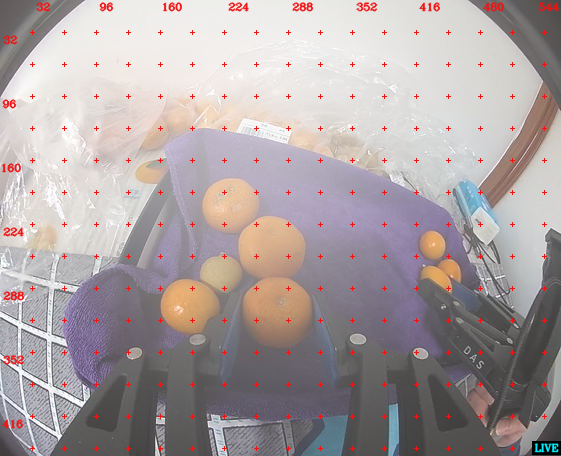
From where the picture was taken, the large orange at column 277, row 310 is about 3.9 in away.
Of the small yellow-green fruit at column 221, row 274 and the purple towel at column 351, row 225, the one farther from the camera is the purple towel.
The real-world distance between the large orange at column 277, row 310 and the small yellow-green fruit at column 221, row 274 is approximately 1.6 in.
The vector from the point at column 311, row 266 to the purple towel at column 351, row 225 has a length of 2.7 in.
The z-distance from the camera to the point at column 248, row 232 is 5.0 in.
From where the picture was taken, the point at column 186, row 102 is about 8.0 in away.
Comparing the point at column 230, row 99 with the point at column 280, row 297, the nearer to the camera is the point at column 280, row 297.
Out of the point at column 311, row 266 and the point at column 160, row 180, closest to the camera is the point at column 160, row 180.
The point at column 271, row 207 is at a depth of 7.2 in.
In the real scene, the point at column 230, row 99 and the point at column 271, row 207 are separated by 5.5 in, point to point.
